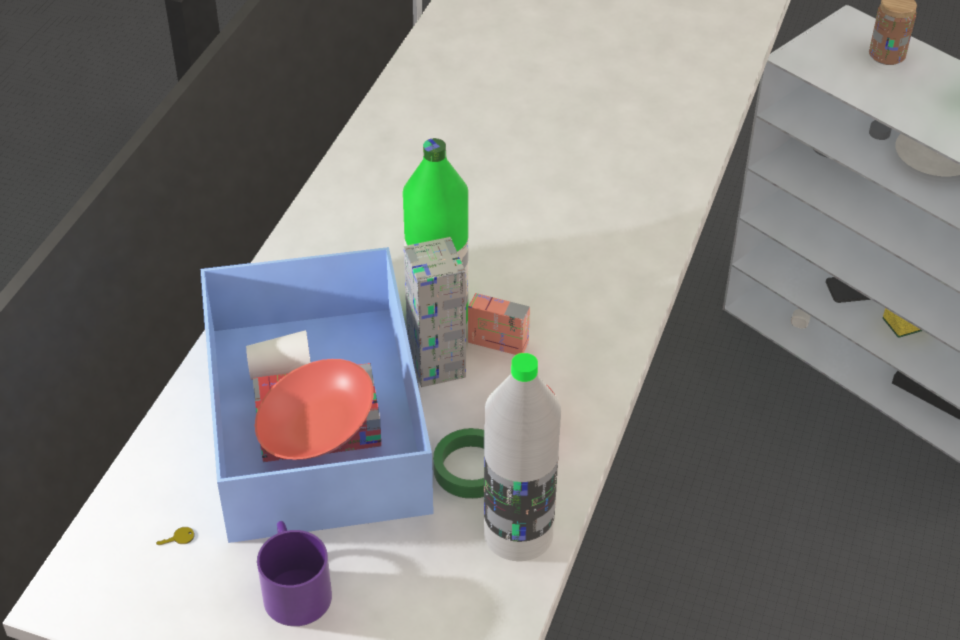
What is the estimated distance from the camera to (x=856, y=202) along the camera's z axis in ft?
10.162

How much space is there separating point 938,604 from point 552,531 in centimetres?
130.8

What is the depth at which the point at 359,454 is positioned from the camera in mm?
2003

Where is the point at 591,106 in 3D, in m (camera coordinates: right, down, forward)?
(0.187, -0.358, 2.548)

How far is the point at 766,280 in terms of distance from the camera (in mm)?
3331

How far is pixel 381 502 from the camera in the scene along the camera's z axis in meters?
1.902

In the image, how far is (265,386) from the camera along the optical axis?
6.547ft

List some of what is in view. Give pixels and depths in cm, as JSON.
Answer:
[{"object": "mug", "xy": [294, 567], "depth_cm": 186.7}]

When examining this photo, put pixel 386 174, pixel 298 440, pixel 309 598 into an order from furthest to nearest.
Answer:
pixel 386 174, pixel 298 440, pixel 309 598

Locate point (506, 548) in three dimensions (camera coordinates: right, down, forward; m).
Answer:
(0.033, 0.281, 1.872)

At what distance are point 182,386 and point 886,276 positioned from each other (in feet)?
5.385

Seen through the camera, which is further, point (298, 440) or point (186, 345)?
point (186, 345)

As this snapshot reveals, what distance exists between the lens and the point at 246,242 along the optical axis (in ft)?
8.860

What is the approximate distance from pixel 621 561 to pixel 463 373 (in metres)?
1.003

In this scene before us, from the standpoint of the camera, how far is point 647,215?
2.351 meters

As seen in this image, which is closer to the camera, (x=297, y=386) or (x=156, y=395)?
(x=297, y=386)

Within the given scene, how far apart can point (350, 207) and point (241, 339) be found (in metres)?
0.321

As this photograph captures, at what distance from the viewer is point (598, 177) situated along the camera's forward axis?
2.416 metres
